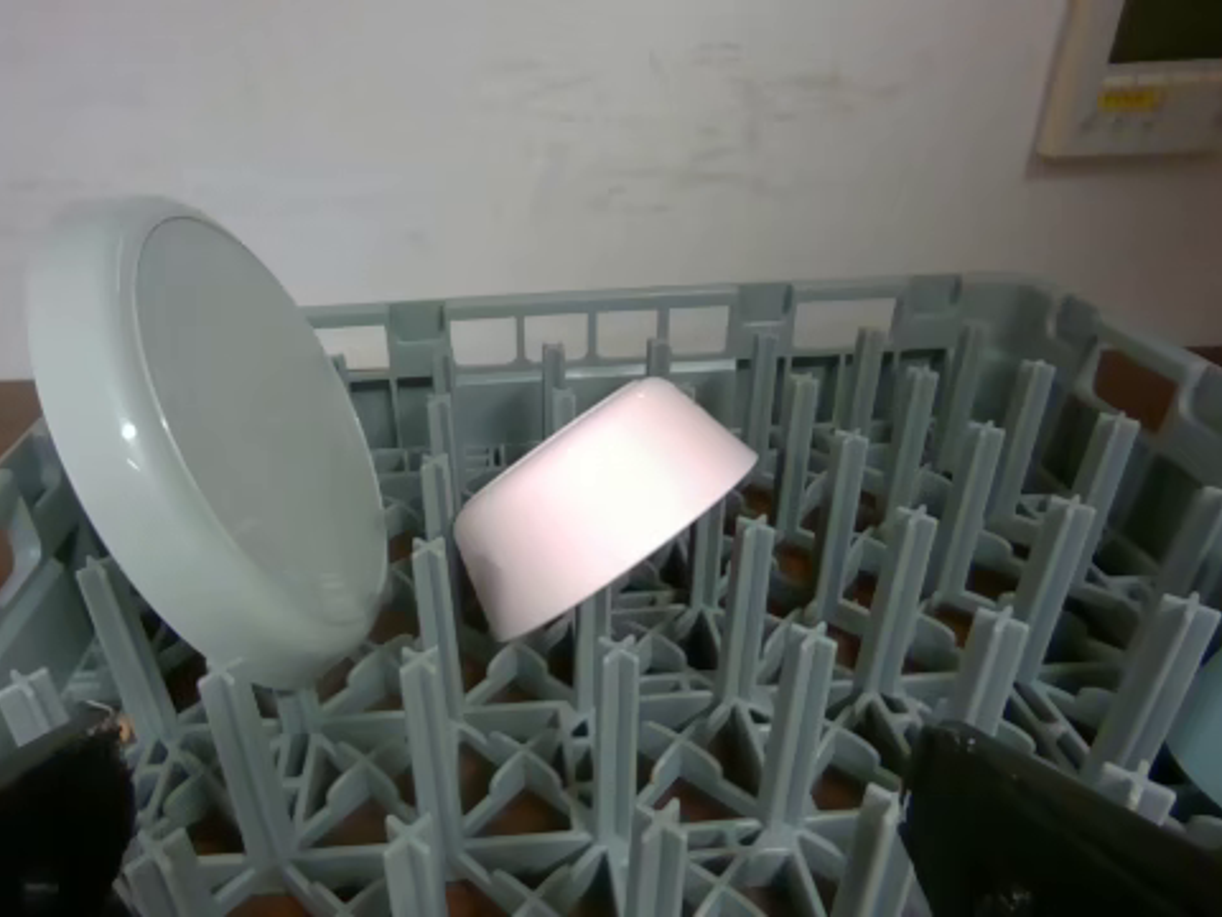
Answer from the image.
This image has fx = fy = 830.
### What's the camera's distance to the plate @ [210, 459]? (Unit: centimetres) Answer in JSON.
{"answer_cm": 24}

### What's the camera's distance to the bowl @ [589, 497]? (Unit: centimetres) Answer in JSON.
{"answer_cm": 27}

